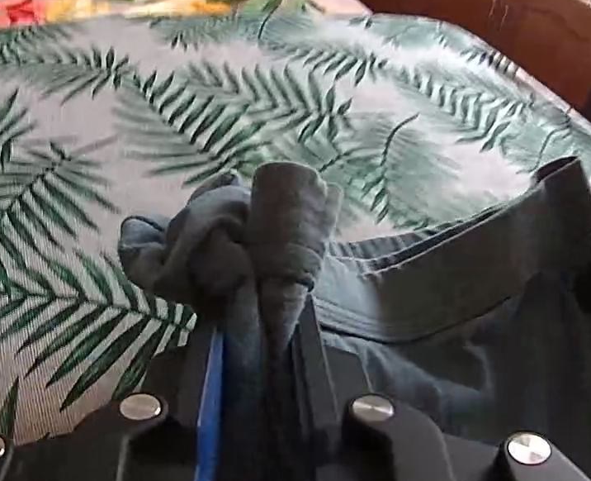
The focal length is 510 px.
The z-distance from the camera to point x=45, y=94 is 28 cm.
Point x=91, y=169 is at a depth of 24 cm.
Checking point x=566, y=46 against point x=117, y=306, the farther from the camera turns out to be point x=566, y=46.
Relative to the camera, point x=275, y=444 sits at a depth of 10 cm.
